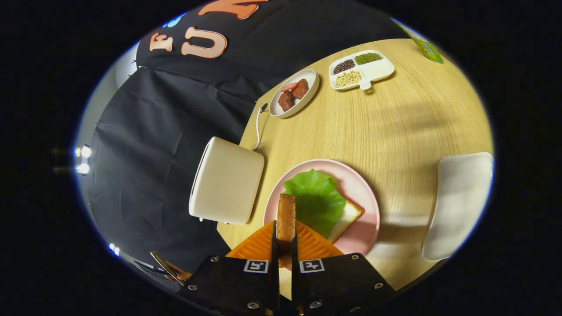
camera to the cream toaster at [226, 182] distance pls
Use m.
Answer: About 0.31m from the camera.
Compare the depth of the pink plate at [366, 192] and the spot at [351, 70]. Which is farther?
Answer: That would be the spot at [351, 70].
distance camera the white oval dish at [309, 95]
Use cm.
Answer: It's 31cm away.
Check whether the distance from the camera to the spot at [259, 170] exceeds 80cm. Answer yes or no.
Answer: no
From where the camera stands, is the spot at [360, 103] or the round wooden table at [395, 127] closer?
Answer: Looks like the round wooden table at [395, 127].
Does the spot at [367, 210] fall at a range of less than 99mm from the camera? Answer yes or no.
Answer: no
